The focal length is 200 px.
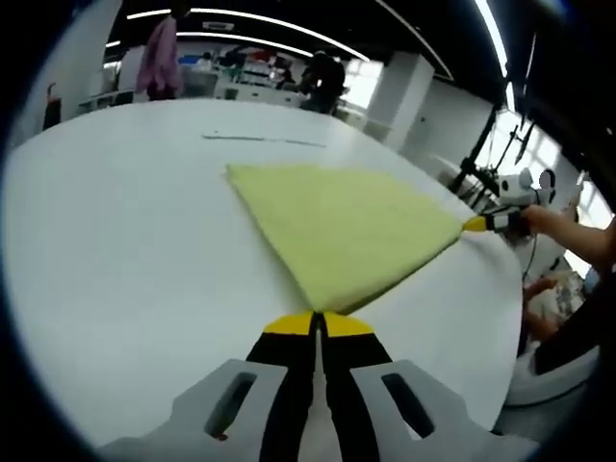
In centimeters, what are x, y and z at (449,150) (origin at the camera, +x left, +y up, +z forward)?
(-293.4, 167.4, 355.7)

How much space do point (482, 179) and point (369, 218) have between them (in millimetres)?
710

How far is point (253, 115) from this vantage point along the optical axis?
0.55 m

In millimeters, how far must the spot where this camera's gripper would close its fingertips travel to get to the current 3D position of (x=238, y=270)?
59

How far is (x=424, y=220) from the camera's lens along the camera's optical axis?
299 millimetres

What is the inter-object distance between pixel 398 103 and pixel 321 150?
405.3 centimetres

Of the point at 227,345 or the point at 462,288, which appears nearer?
the point at 227,345

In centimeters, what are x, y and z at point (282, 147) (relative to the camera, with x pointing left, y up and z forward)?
(6.6, 15.3, 37.0)

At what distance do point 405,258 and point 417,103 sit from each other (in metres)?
4.69

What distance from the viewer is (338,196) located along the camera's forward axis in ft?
0.84

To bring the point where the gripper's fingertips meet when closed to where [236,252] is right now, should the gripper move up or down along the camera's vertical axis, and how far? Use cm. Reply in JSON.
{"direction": "up", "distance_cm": 3.0}

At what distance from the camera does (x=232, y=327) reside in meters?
0.10

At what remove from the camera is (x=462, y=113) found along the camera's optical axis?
10.104 ft

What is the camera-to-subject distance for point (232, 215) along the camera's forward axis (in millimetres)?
181

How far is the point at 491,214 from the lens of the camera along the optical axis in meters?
0.29

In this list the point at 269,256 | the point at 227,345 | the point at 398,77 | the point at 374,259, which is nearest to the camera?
the point at 227,345

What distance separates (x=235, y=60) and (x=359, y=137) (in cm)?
560.6

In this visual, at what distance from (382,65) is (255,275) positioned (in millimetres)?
5730

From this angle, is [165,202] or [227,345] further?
[165,202]

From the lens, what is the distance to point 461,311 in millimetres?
170

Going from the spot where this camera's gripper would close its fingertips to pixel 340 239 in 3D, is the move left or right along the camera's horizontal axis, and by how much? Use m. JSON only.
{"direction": "right", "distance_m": 0.024}

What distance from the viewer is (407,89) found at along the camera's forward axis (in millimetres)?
3074

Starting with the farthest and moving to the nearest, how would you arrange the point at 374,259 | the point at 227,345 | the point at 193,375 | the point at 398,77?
the point at 398,77 > the point at 374,259 > the point at 227,345 > the point at 193,375

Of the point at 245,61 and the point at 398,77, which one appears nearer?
the point at 398,77

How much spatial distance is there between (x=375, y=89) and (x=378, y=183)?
459.8 centimetres

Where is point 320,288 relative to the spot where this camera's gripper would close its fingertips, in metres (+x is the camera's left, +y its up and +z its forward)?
(-0.006, 0.008, 0.012)

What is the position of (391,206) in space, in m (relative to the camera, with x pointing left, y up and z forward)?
(-0.112, 0.031, 0.292)
